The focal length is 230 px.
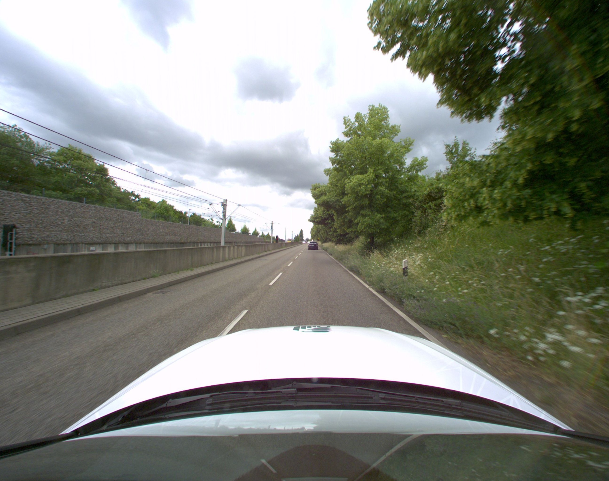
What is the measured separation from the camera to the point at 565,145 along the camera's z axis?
9.94ft

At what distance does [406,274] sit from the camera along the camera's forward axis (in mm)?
6216

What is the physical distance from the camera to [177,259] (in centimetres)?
993

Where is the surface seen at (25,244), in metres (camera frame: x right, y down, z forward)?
(-14.61, 0.28, 11.75)

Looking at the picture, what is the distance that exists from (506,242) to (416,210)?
648 cm

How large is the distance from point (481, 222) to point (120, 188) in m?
61.5

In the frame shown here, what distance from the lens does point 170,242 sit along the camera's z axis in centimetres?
2473

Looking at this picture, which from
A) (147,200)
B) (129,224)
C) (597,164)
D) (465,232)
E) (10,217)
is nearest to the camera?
(597,164)

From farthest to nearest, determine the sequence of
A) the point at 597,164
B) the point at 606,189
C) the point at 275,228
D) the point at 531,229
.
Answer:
the point at 275,228, the point at 531,229, the point at 597,164, the point at 606,189

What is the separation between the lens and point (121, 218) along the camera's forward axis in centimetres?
1854

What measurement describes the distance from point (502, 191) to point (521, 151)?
1.79ft

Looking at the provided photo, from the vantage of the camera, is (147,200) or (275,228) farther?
(147,200)

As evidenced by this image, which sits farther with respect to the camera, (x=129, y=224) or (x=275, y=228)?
(x=275, y=228)

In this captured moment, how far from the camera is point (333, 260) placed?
18079mm

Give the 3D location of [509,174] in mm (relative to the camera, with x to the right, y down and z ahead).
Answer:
(2805, -891, 3180)

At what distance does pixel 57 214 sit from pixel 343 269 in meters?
17.5

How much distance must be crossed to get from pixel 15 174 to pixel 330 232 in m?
36.2

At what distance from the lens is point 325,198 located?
50.5 ft

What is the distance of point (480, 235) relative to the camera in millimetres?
8228

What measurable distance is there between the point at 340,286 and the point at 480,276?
382 cm

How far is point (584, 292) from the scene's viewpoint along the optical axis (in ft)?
10.5

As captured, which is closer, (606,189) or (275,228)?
(606,189)

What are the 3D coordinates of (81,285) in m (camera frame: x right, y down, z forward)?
(-5.84, 1.17, 5.86)
